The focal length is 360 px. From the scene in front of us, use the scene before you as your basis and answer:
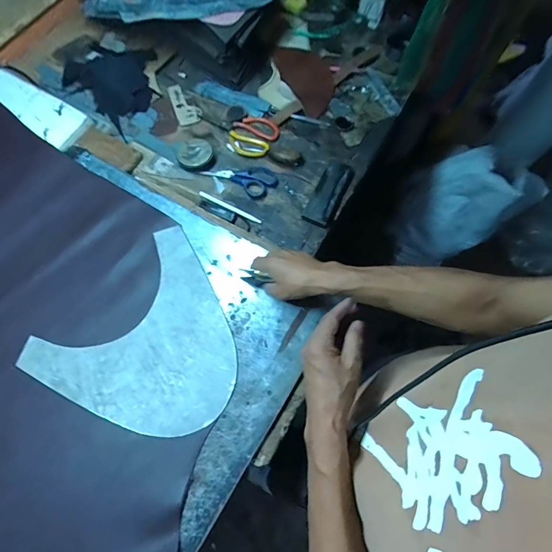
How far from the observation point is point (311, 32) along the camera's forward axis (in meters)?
0.907

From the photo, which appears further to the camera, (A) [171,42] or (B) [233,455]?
(A) [171,42]

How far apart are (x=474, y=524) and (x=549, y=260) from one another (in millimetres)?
1459

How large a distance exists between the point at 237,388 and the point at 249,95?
0.647 m

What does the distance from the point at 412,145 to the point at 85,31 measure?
102.8 centimetres

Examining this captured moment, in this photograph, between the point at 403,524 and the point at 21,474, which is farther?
the point at 21,474

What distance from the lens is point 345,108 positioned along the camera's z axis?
0.830m

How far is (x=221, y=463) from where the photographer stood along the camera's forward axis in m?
0.527

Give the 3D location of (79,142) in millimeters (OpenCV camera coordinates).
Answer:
(-418, -284, 766)

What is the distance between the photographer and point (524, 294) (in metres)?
0.388

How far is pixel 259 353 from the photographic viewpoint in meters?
0.583

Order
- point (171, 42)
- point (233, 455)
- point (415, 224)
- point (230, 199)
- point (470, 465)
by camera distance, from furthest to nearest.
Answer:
1. point (415, 224)
2. point (171, 42)
3. point (230, 199)
4. point (233, 455)
5. point (470, 465)

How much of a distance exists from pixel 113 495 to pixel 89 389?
0.518 ft

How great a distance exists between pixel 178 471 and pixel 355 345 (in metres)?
0.330

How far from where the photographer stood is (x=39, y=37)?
89.3cm

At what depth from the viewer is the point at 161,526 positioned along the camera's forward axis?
0.502m

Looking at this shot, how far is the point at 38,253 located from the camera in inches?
27.51

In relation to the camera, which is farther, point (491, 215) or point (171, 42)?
point (491, 215)

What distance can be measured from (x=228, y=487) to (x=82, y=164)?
0.669 m

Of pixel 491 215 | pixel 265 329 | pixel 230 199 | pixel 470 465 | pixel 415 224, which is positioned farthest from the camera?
pixel 415 224

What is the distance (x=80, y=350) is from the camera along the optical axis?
1.956 ft

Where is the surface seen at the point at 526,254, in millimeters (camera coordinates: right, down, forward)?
(946, -82, 1362)

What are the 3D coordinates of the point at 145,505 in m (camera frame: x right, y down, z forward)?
(-0.187, 0.327, 0.514)
